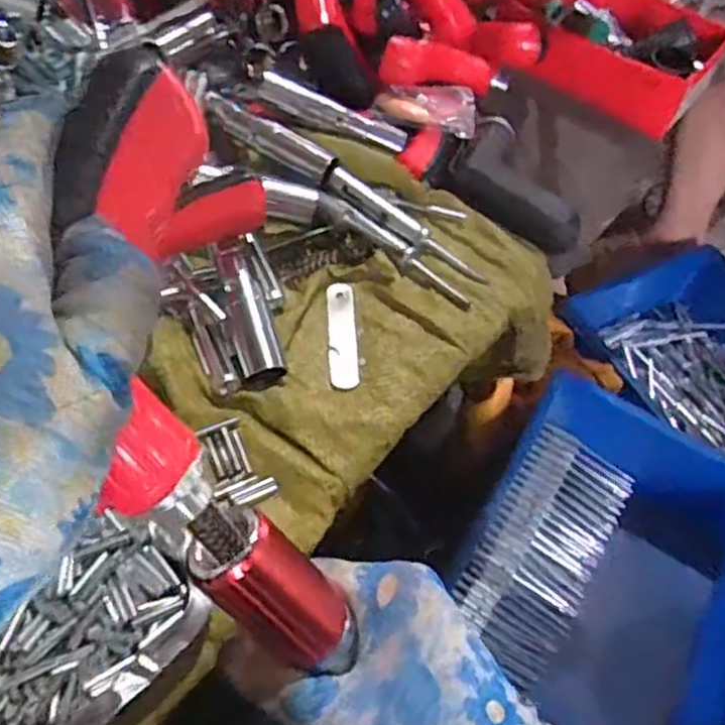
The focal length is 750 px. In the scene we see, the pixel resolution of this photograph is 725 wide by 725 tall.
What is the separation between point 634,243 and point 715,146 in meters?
0.291

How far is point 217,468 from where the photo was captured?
1.493 feet

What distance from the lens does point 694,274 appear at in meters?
1.248

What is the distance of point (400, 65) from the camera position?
0.597 metres

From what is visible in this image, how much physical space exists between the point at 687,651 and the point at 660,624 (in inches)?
1.69

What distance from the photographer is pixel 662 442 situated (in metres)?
0.898

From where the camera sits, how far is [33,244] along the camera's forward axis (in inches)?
6.84

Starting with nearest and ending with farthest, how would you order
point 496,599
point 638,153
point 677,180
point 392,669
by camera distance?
point 392,669
point 638,153
point 496,599
point 677,180

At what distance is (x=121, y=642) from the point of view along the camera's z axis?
38.6 cm

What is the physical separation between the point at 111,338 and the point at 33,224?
34mm

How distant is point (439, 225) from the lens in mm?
572

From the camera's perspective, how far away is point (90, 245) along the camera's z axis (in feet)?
0.609

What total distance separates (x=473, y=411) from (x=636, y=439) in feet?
0.669

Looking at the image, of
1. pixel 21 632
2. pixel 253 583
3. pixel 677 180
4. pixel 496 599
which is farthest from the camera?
pixel 677 180

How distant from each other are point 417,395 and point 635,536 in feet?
1.892

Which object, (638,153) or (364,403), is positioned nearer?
(364,403)

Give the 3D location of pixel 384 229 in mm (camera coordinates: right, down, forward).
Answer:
(16, -99, 552)

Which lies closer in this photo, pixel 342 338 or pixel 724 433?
pixel 342 338

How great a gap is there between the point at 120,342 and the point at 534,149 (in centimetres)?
52.9

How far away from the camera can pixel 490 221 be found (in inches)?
22.52

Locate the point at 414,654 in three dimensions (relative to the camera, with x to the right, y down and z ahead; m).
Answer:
(0.019, 0.109, 0.285)

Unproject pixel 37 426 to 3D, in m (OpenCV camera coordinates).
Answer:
(-0.069, 0.014, 0.159)

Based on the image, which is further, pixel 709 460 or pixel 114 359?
pixel 709 460
